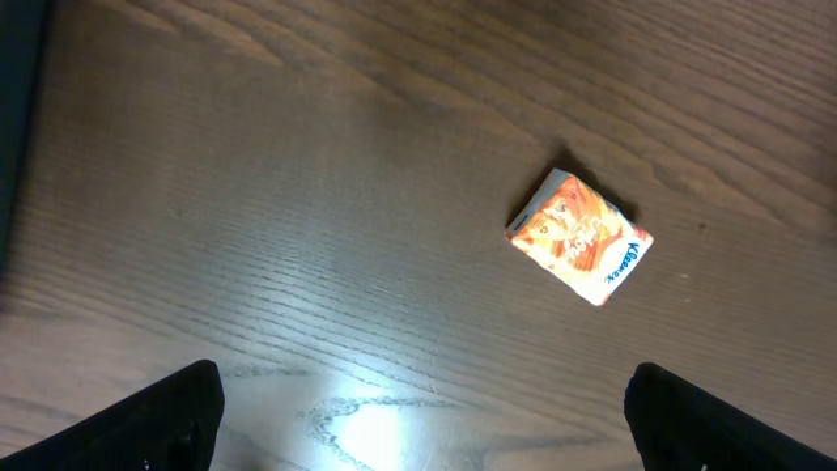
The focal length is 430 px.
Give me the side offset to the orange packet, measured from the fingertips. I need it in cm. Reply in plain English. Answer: 9cm to the right, approximately.
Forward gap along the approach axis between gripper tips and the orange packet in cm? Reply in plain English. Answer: 15cm.
